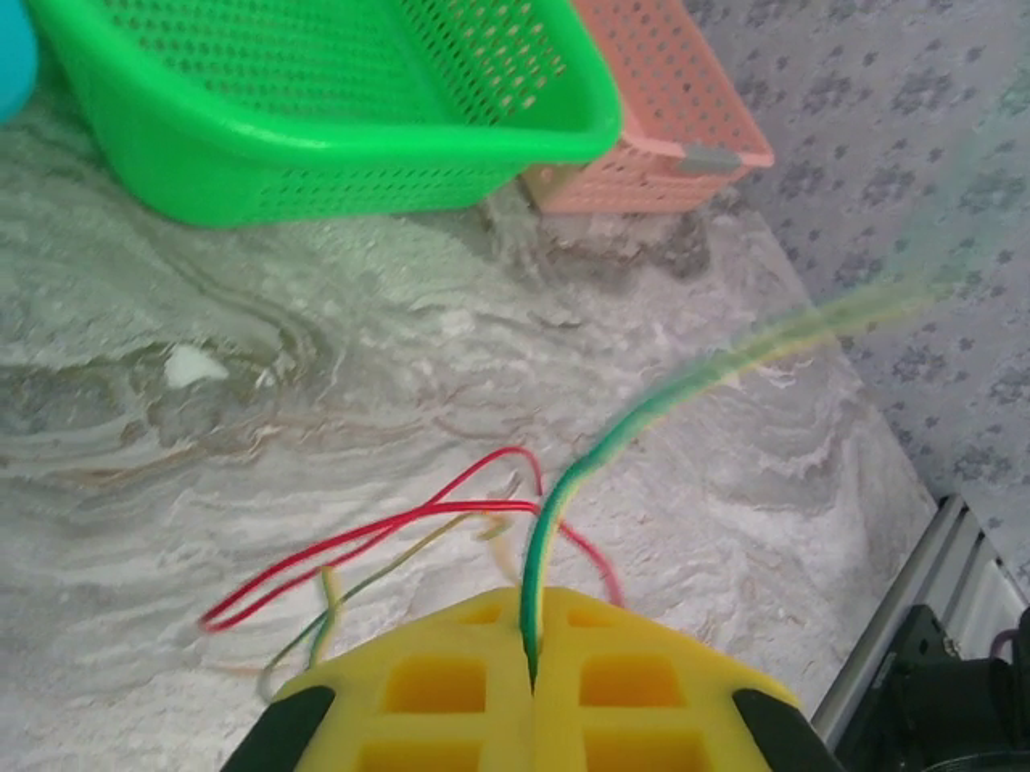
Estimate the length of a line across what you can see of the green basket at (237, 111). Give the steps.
Actual size ≈ 23.7 cm
Edge pixels: (86, 113), (620, 113)
Size in pixels = 620 - 86 = 534 px
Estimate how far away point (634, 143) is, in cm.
35.8
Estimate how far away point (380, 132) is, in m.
0.21
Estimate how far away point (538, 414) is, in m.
0.34
